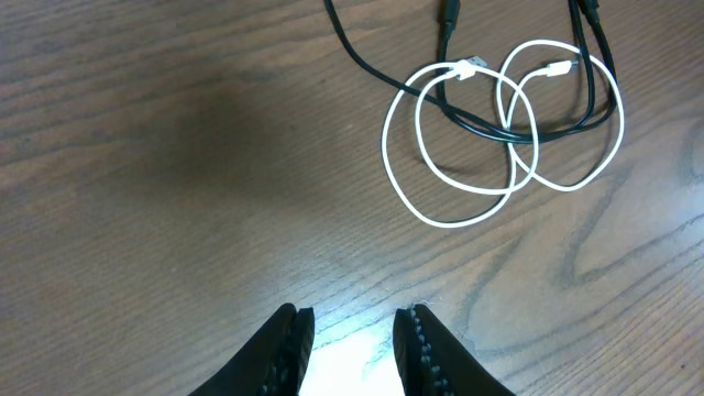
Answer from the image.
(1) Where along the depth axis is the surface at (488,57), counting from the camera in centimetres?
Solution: Around 27.2 cm.
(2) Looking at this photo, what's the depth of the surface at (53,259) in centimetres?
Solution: Around 20.8 cm.
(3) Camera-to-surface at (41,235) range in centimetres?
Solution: Around 20.8 cm.
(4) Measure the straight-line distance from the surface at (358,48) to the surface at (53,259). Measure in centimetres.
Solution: Around 23.4 cm.
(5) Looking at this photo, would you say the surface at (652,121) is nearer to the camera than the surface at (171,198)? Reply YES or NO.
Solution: NO.
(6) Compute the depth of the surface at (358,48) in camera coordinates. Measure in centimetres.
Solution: Around 25.4 cm.
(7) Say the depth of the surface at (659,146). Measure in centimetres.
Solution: Around 29.1 cm.
